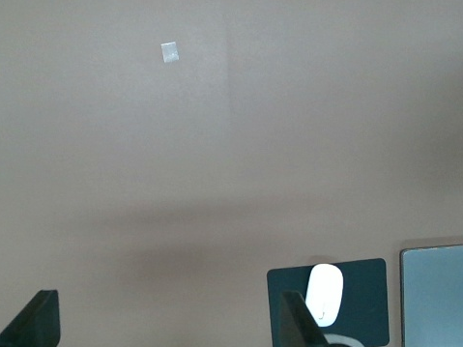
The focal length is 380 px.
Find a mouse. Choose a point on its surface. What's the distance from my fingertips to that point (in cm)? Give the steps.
Where the fingertips would meet: at (169, 299), depth ≈ 16.4 cm
Mouse: at (324, 291), depth ≈ 64.2 cm
Ahead = object depth − fingertip depth = 64.2 − 16.4 = 47.8 cm
Right of the fingertips ≈ 23.5 cm
Down from the fingertips ≈ 16.8 cm
Straight-line distance = √(ahead² + right² + down²) = √(47.8² + 23.5² + 16.8²) = 55.9 cm
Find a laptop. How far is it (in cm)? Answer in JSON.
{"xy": [451, 281], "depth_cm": 64.6}
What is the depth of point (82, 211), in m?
0.637
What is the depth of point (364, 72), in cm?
60.9
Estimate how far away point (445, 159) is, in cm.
62.5
